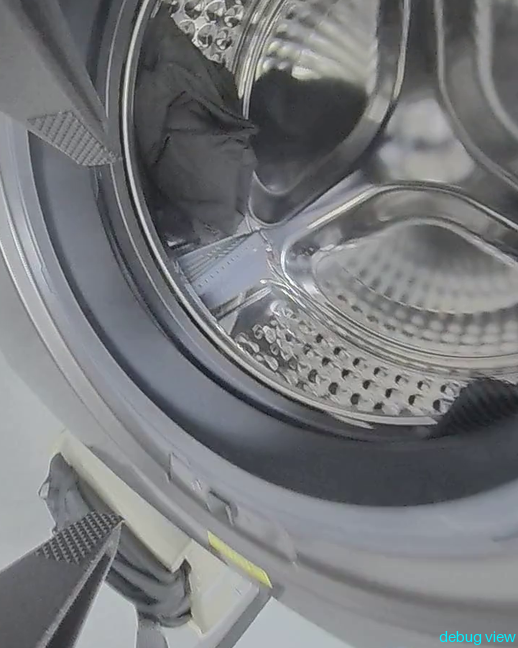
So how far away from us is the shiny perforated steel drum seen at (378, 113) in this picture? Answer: Roughly 32.5cm.
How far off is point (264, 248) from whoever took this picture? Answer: It's 45.4cm away.
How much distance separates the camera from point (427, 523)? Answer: It's 11.3cm away.
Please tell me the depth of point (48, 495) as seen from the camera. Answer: 53.6cm from the camera.
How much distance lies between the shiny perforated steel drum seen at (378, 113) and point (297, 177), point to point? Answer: That's roughly 12.9cm.
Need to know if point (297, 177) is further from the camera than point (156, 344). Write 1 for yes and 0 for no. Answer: 1
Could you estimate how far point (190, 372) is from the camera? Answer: Approximately 24.7cm.
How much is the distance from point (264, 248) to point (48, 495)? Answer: Roughly 51.6cm.
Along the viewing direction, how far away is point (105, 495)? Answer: It's 52.2cm away.
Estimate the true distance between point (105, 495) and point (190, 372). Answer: About 40.4cm apart.
